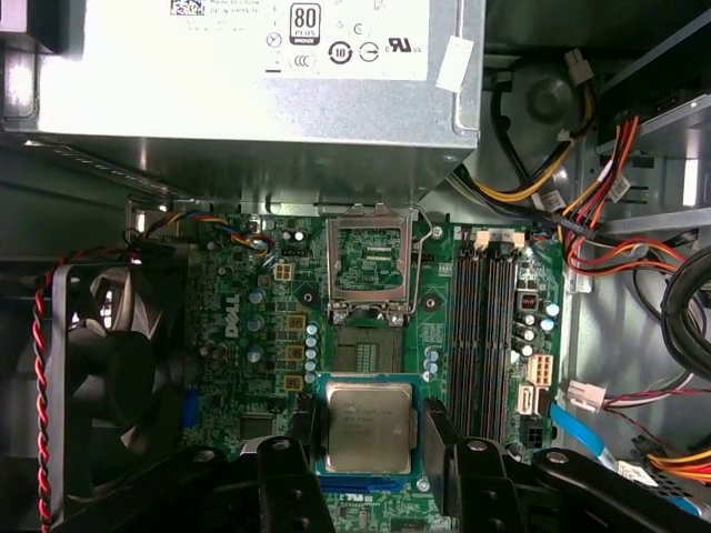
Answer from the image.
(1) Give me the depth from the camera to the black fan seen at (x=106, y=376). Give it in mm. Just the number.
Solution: 158
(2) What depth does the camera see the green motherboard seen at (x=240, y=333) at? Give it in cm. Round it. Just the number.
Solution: 27
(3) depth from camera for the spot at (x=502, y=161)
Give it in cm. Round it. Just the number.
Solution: 28
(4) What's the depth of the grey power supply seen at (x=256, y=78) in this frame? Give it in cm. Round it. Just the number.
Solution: 13
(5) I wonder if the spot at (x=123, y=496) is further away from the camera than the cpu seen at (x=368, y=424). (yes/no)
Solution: no
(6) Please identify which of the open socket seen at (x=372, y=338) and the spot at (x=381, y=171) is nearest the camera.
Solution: spot at (x=381, y=171)
